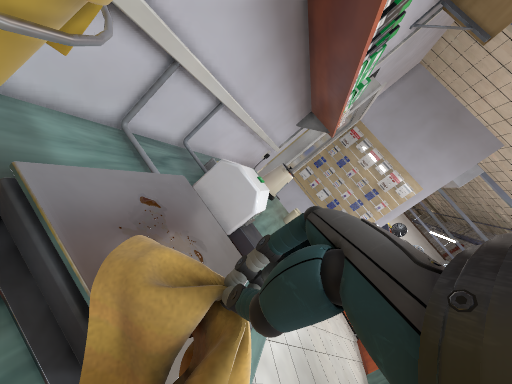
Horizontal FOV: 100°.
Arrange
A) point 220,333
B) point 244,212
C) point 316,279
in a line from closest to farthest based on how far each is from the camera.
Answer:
1. point 316,279
2. point 220,333
3. point 244,212

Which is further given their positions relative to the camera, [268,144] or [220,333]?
[268,144]

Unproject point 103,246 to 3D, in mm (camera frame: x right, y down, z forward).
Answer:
(-168, 60, 235)

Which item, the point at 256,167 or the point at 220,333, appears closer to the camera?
the point at 220,333

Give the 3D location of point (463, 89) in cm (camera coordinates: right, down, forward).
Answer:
(464.8, -229.6, 479.6)

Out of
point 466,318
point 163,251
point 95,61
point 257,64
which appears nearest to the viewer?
point 466,318

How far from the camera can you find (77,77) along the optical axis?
1.253 feet

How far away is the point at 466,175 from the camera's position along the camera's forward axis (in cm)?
254.4

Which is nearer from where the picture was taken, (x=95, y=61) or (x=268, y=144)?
(x=95, y=61)

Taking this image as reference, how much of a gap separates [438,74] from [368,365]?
6.277 metres

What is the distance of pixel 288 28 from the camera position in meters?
0.625

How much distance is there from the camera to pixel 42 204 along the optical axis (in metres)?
0.214

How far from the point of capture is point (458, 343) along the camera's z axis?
3.4 centimetres

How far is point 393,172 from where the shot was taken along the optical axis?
2.618 m

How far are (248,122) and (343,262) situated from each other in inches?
35.49

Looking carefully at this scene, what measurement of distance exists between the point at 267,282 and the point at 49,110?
0.516m

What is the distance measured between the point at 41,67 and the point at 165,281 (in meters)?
0.427

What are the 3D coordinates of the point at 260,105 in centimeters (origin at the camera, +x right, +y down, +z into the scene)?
(1.9, -36.7, 90.8)

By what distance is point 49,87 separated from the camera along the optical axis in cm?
36.7

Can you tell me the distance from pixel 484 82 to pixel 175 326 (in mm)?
6704

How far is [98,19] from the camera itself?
33.4 centimetres

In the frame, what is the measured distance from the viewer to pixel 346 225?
0.084 meters

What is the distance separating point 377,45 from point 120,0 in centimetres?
67.0
